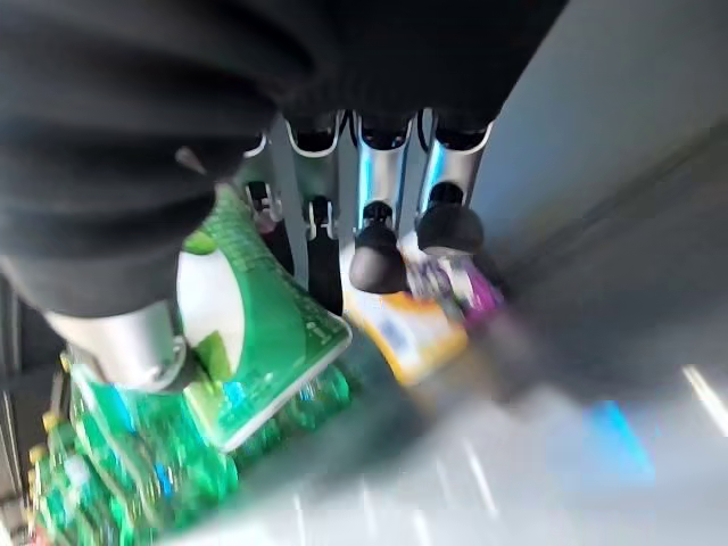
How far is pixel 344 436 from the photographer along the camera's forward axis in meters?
0.219

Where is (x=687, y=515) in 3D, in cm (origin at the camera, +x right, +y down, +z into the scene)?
(9.8, 6.5, 10.1)

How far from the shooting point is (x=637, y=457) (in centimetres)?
11.9

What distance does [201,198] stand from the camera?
6.3 cm

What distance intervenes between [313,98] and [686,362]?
155 millimetres

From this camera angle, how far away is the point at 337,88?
2.52 inches

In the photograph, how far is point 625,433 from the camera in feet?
0.413

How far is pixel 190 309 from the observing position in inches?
4.10

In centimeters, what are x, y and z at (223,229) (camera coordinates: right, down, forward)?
(-3.8, -1.9, 10.9)

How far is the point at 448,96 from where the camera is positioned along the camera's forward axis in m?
0.068

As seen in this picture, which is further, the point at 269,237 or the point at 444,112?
the point at 269,237

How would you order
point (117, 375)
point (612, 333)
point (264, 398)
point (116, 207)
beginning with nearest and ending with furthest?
point (116, 207)
point (117, 375)
point (264, 398)
point (612, 333)

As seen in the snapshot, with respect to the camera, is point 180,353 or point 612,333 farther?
point 612,333

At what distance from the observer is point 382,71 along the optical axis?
0.200 ft

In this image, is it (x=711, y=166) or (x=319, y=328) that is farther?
(x=711, y=166)

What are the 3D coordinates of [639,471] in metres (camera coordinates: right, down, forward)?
(0.095, 0.059, 0.116)

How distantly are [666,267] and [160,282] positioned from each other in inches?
8.00

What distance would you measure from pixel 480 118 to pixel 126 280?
0.076 m

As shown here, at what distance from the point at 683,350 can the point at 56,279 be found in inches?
7.37

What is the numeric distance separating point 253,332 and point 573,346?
0.473 ft

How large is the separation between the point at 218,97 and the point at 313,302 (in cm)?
7.4

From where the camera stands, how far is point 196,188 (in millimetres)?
61

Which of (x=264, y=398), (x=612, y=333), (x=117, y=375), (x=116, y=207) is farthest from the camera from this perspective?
(x=612, y=333)
